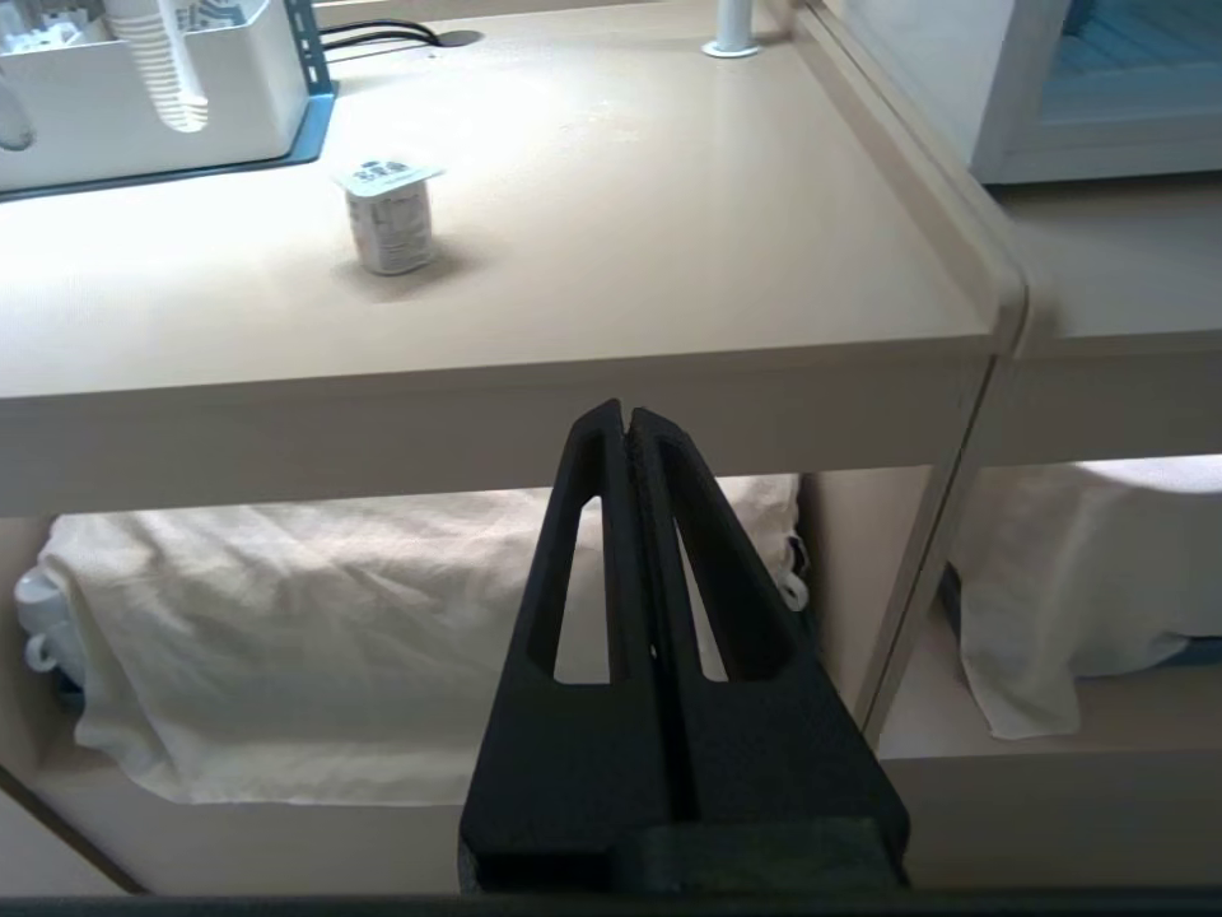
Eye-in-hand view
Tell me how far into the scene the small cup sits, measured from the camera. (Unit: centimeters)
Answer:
50.2cm
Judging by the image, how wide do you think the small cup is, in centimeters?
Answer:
5.0cm
